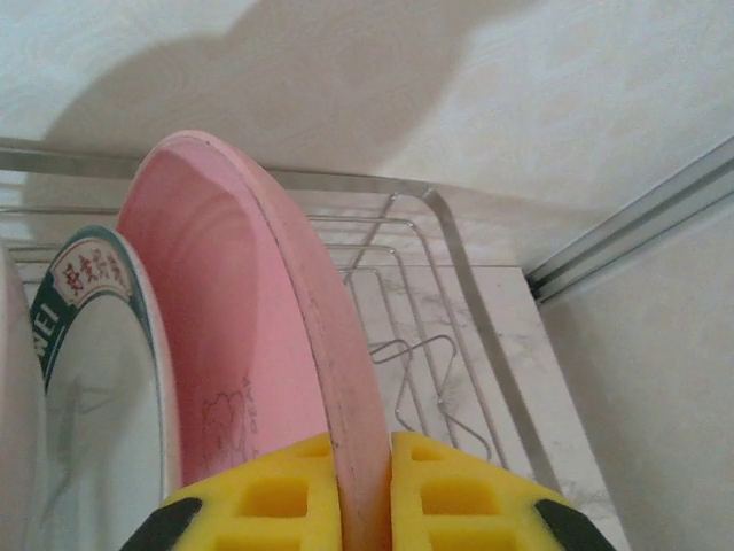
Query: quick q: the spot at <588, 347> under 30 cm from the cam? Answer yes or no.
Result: No
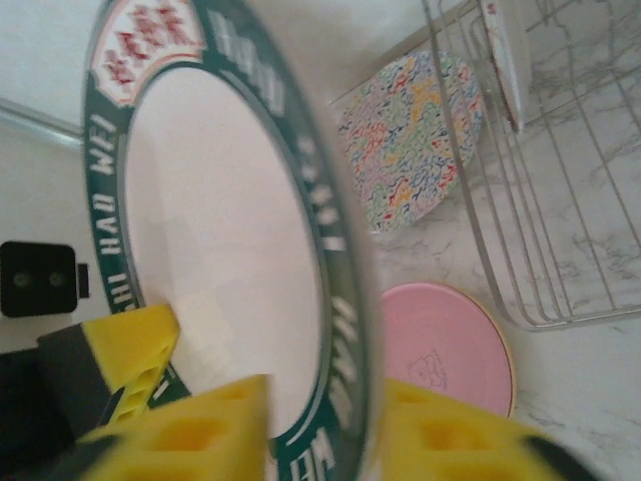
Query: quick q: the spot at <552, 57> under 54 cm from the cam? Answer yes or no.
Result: Yes
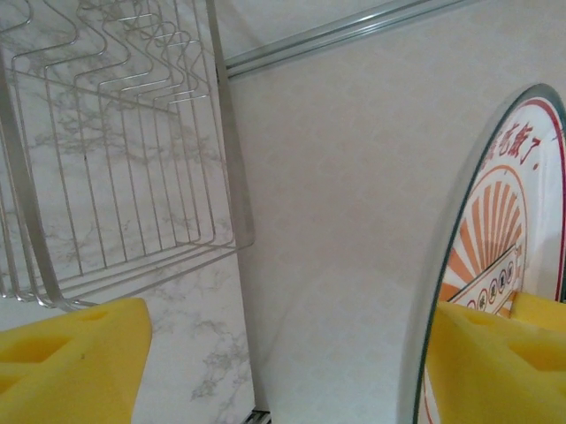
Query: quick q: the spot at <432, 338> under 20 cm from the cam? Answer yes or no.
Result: Yes
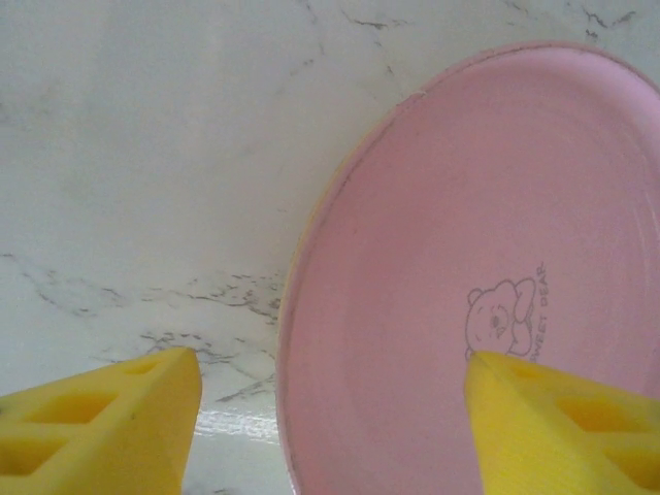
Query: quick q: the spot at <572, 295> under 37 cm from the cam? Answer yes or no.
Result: Yes
